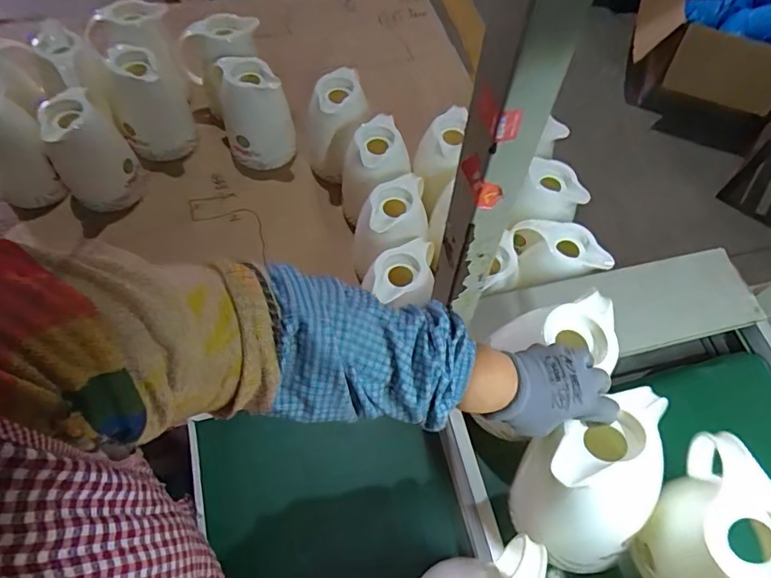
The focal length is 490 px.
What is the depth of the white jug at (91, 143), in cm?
97.8
